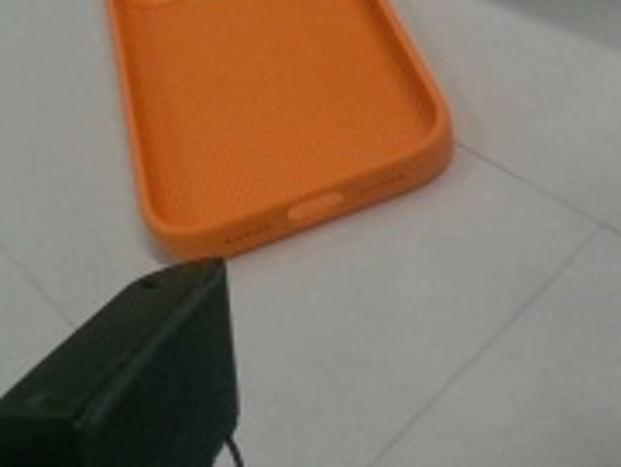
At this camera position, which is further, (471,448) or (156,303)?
(471,448)

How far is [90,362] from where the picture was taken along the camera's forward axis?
3.02 inches

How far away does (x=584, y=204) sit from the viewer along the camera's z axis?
0.525 ft

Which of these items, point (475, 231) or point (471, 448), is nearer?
point (471, 448)

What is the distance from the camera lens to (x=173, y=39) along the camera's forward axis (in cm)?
23.7

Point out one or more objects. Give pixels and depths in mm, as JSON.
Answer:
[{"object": "case", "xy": [262, 60], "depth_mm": 221}]

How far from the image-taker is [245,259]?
179 millimetres

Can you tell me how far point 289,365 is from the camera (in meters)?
0.157

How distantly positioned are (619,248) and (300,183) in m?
0.078

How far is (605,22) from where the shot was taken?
0.196 meters

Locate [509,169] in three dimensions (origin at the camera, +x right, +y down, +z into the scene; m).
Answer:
(0.047, -0.015, 0.173)

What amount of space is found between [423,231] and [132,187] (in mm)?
81

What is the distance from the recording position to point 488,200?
169 millimetres

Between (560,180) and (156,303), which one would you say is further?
(560,180)

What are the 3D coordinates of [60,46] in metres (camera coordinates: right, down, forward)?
(-0.077, -0.059, 0.258)

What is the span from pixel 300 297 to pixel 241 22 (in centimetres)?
10.4

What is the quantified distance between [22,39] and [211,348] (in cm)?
20.4

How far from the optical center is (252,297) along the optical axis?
0.172m
